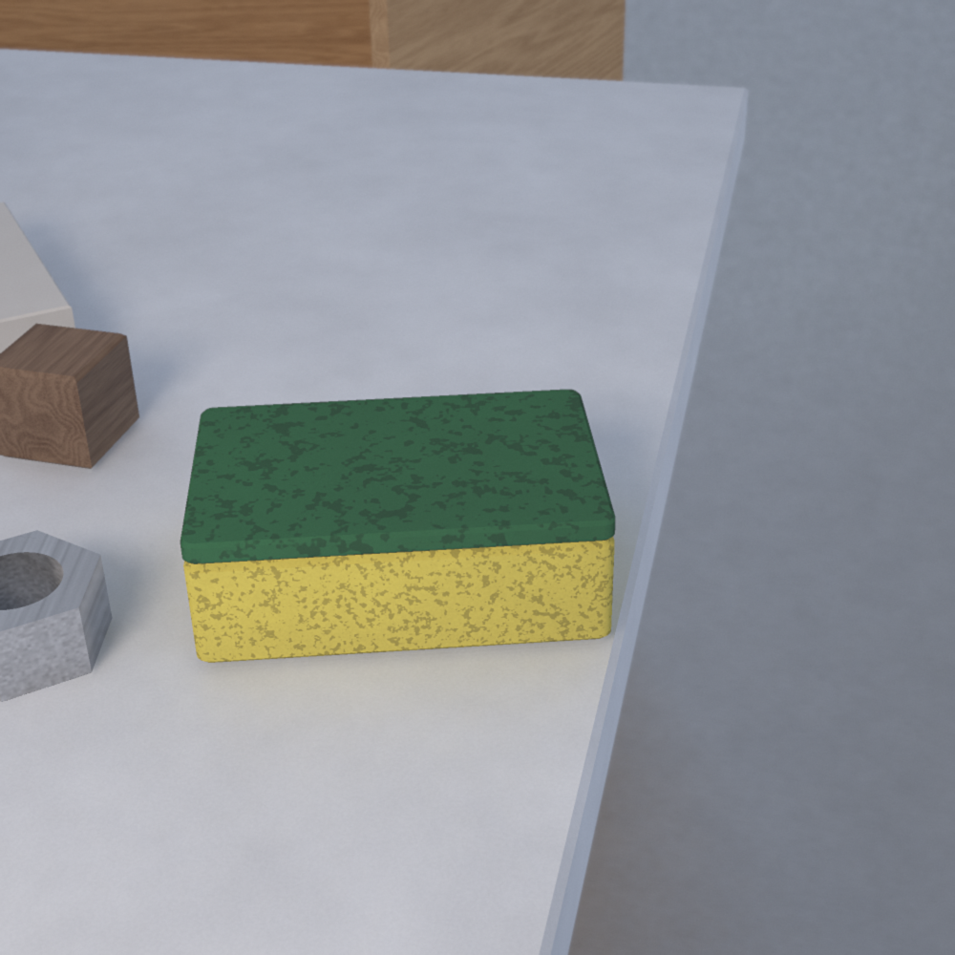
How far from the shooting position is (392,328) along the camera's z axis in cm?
53.0

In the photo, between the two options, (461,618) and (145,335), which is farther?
(145,335)

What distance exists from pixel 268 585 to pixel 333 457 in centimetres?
4.2

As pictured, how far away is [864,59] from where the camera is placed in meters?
3.828

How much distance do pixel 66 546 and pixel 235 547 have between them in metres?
0.056

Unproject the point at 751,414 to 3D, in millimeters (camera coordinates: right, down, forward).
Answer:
(419, -96, 2285)

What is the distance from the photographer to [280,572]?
14.07 inches

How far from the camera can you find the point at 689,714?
1704 mm

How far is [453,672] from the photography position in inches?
14.48

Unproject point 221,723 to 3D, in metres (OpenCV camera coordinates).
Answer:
(-0.061, 0.058, 0.353)

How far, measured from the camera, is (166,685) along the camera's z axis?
14.39 inches

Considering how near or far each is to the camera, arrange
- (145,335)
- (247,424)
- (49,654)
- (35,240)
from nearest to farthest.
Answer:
1. (49,654)
2. (247,424)
3. (145,335)
4. (35,240)

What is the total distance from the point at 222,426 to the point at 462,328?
150 millimetres

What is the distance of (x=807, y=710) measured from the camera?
5.602 feet

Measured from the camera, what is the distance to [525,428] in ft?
1.298

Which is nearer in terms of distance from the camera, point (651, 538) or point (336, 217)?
point (651, 538)

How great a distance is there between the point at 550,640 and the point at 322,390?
0.153 metres
